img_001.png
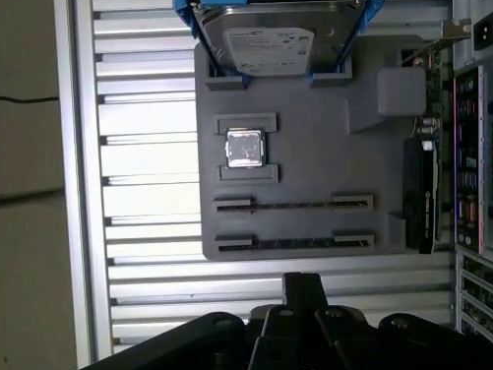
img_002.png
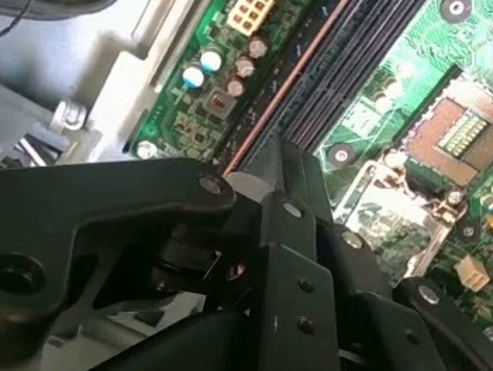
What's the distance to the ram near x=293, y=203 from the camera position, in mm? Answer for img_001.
~366 millimeters

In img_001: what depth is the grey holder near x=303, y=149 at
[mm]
~363 millimeters

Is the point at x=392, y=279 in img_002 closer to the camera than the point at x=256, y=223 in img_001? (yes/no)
yes

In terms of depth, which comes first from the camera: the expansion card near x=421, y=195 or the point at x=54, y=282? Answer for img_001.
the expansion card near x=421, y=195

